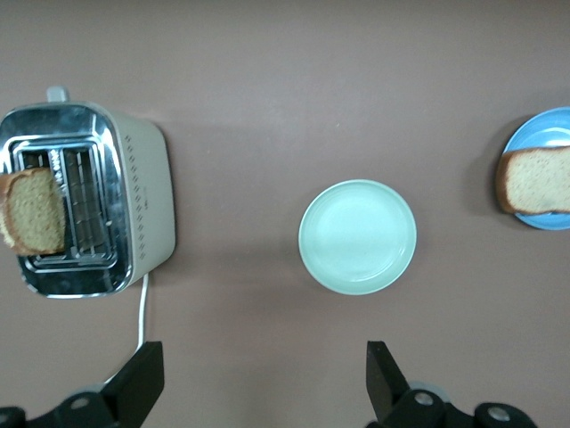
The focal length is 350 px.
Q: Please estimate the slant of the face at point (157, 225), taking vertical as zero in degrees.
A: 0°.
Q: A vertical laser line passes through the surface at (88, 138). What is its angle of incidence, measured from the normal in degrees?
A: 5°.
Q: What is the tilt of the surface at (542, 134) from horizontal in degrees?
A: 11°.
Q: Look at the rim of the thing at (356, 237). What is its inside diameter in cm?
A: 19cm.
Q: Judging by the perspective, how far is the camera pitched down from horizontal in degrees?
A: 82°.
